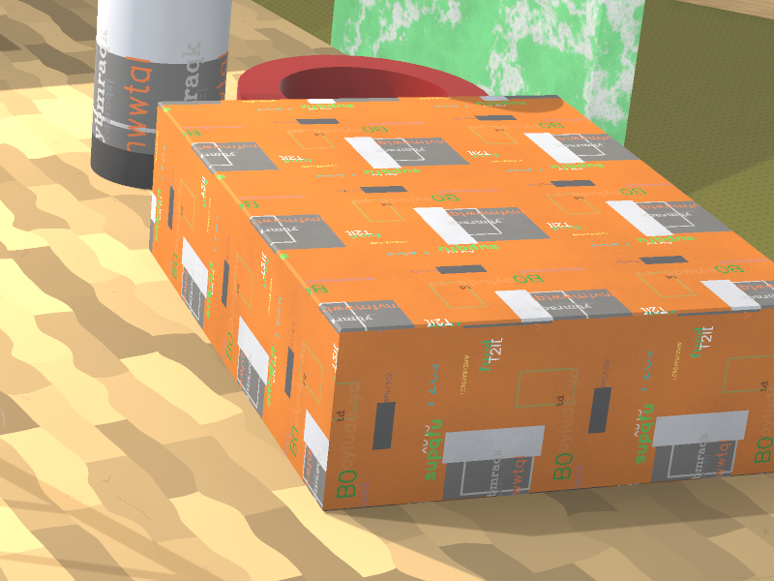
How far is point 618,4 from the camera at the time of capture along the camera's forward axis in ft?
8.665

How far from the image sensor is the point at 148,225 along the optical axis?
0.857m

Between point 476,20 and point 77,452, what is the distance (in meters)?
2.228

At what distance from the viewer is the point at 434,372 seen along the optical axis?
0.649 m

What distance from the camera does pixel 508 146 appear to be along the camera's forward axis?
800 mm

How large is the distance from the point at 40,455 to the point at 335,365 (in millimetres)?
100

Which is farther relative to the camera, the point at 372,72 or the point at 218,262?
the point at 372,72

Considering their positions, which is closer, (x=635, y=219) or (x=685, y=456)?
(x=685, y=456)

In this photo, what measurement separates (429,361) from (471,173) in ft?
0.450

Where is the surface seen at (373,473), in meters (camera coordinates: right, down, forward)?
(-0.004, 0.054, 0.656)

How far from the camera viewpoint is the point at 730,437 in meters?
0.697

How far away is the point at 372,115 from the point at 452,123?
30 mm

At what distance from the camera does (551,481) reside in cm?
68.0

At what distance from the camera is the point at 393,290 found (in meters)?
0.664

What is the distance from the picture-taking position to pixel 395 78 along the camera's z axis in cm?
99.5

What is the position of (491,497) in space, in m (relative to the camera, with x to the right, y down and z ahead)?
(0.032, 0.063, 0.675)

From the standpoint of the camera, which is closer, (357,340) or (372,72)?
(357,340)

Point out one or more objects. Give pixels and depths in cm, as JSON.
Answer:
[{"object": "box", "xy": [463, 296], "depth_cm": 66.5}]
